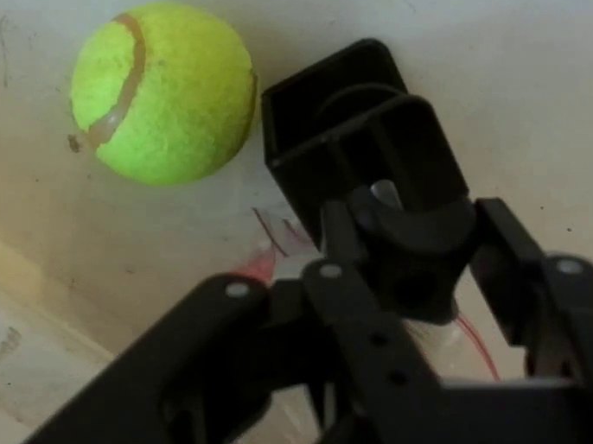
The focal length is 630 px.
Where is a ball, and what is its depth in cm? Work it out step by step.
Position in the image: (164, 92)
Endpoints: (70, 93), (256, 93)
Span in pixels = 256 − 70 = 186 px
Real span ≈ 5.8 cm
Depth = focal length × real span / span in pixels = 630 × 5.8 / 186 = 19.6 cm
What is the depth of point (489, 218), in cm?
15.4
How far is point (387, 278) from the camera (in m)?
0.159
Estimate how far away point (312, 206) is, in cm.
19.3
